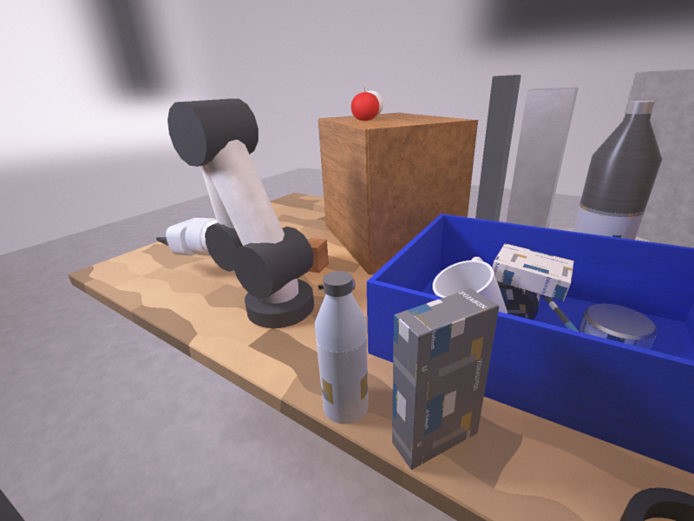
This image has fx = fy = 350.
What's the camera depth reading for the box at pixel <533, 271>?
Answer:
471 mm.
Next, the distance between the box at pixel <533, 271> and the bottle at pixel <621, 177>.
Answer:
216 mm.
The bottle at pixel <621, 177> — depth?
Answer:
525 mm.
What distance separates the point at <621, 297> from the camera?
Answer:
572 mm.
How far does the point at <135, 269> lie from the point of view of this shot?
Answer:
800 mm.
